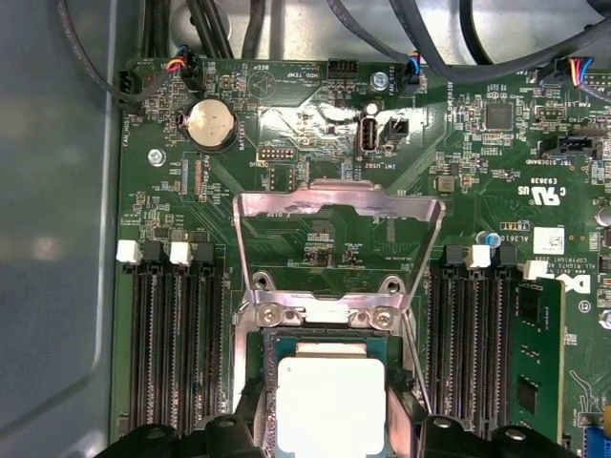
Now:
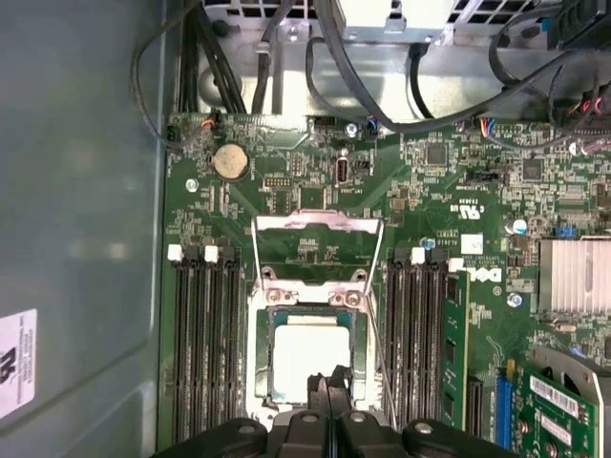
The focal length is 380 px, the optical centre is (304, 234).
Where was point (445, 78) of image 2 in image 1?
[506, 15]
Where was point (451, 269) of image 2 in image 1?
[528, 276]
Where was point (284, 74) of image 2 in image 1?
[286, 10]
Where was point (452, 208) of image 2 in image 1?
[520, 190]
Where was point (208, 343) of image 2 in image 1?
[178, 380]
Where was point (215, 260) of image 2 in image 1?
[185, 263]
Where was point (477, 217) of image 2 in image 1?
[556, 202]
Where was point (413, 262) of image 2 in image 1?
[473, 266]
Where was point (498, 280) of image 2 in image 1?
[586, 291]
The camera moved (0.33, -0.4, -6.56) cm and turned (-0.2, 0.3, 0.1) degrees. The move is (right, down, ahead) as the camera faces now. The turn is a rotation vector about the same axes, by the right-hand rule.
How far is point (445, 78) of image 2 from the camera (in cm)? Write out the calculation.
In image 1: (506, 15)
Lens distortion: small
Corrected for the turn = (506, 15) rotated by (0.2, -0.3, -0.1) degrees = (503, 13)
Parallax in y = 13 - 78 = -65 px
Pixels from centre = 13 - 234 = -221 px
Depth = (focal length · move down - pixels from centre · move ahead) / parallax = (380 · (-0.4) - (-221) · (-6.56)) / (-65) = (-152 - 1449.76) / (-65) = -1601.76 / (-65) = 24.6 cm
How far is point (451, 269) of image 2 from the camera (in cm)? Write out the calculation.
In image 1: (528, 276)
Lens distortion: small
Corrected for the turn = (528, 276) rotated by (0.2, -0.3, -0.1) degrees = (525, 274)
Parallax in x = 525 - 451 = 74 px
Pixels from centre = 525 - 304 = 221 px
Depth = (focal length · move right - pixels from centre · move ahead) / parallax = (380 · 0.33 - 221 · (-6.56)) / 74 = (125.4 - (-1449.76)) / 74 = 1575.16 / 74 = 21.3 cm
